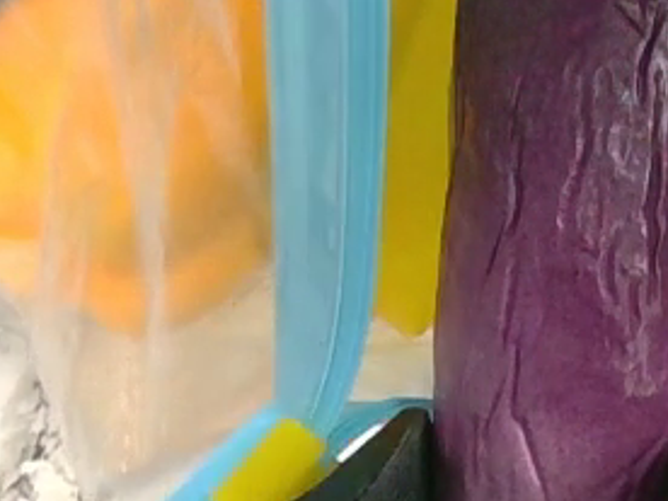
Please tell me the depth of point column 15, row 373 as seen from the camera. 11.9 inches
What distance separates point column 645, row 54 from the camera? 4.6 inches
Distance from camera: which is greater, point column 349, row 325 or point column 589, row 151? point column 349, row 325
